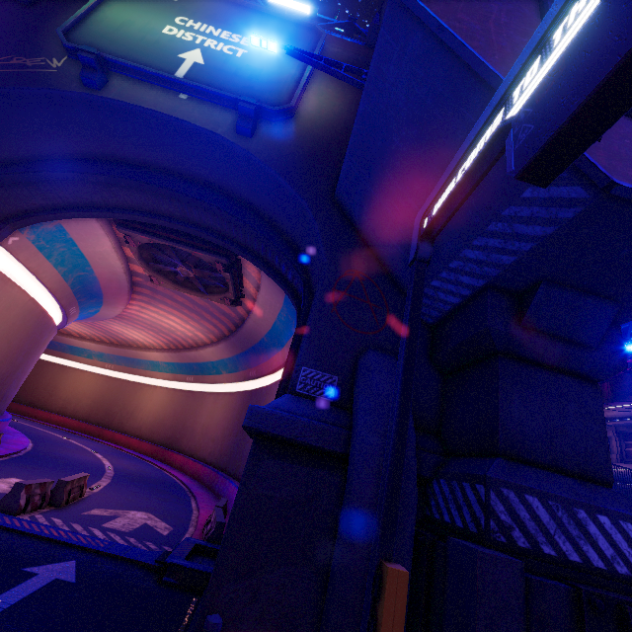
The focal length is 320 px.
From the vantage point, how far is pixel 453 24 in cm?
496

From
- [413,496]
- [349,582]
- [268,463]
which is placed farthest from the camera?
[268,463]

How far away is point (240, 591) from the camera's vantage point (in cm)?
543

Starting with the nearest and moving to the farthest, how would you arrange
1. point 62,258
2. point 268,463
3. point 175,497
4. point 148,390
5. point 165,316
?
point 268,463
point 62,258
point 175,497
point 165,316
point 148,390

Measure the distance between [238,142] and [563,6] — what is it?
9.30 metres

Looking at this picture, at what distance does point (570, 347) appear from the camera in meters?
6.16

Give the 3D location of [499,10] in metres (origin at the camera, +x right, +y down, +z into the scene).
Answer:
(3.14, -5.23, 5.41)

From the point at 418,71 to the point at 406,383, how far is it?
553 cm

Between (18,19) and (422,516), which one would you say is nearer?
(422,516)

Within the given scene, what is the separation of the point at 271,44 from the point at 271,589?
1224 cm

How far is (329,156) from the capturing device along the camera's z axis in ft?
34.7

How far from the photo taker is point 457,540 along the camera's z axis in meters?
4.38

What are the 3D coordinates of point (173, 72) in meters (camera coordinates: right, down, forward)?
(-4.55, -7.77, 10.09)

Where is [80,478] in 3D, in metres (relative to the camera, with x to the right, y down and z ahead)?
(-9.25, 6.38, 12.41)

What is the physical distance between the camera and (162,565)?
828 centimetres

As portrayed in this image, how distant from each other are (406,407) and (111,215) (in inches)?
606

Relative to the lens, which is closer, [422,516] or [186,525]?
[422,516]

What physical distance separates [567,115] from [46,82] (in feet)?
46.4

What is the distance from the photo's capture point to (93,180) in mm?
12172

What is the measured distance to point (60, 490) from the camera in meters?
11.1

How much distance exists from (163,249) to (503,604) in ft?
55.7

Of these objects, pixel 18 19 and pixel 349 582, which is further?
pixel 18 19

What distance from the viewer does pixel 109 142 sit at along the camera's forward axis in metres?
11.6
